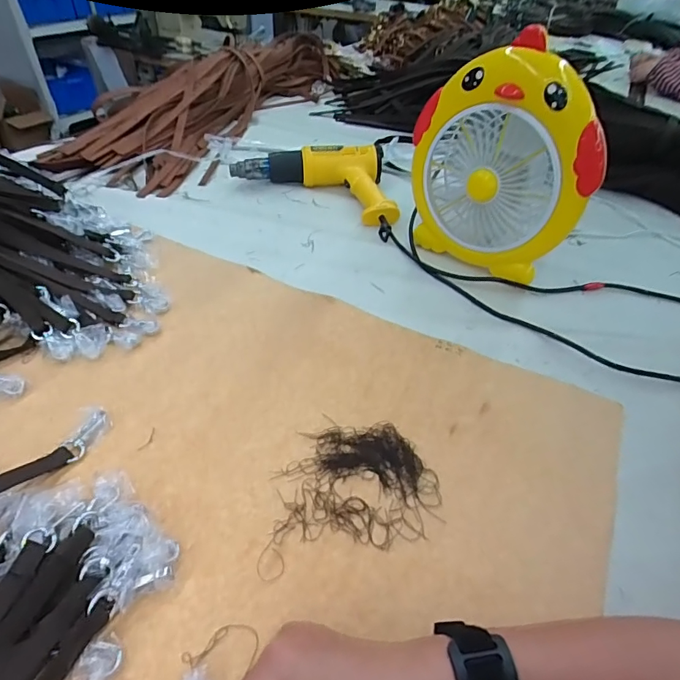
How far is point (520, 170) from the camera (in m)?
0.552
